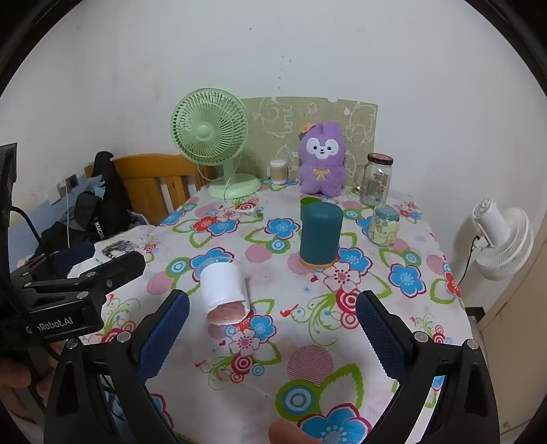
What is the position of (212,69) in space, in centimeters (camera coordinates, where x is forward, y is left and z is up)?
(52.8, 20.0, 55.2)

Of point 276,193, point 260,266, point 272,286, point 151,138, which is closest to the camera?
point 272,286

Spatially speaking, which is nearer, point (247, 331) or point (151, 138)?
point (247, 331)

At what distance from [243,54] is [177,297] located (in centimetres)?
71.3

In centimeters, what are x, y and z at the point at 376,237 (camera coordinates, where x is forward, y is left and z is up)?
(39.6, -21.4, -0.8)

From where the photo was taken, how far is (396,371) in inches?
2.43

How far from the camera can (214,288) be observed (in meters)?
0.26

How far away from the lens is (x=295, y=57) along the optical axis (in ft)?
1.51

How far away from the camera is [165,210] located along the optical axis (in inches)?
36.40

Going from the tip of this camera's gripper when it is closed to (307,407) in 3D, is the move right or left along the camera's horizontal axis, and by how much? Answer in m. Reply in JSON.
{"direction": "right", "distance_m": 0.039}

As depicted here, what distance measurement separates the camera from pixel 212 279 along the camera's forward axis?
268 mm

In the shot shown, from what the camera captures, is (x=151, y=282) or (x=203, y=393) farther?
(x=151, y=282)

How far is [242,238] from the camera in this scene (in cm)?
44.5

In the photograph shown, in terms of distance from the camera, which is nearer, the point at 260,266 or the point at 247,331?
the point at 247,331

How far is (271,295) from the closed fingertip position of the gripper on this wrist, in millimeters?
200

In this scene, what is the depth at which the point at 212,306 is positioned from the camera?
240mm

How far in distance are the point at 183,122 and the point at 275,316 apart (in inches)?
19.57

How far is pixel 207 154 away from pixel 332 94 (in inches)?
16.03

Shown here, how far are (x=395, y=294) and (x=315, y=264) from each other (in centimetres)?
15.2

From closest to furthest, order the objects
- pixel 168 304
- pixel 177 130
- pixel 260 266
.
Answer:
1. pixel 168 304
2. pixel 260 266
3. pixel 177 130

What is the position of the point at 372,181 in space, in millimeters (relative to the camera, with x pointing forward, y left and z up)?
(499, -265, 137)

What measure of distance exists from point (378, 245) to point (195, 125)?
1.668ft

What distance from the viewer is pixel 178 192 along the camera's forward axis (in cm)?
81.7

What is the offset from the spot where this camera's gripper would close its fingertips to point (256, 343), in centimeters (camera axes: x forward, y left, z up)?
(12.4, 2.2, -11.1)

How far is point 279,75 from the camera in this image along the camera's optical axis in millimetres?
510

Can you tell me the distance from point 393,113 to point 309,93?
0.871 ft

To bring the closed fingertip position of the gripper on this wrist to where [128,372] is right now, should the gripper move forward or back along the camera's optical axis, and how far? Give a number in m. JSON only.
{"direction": "back", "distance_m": 0.082}
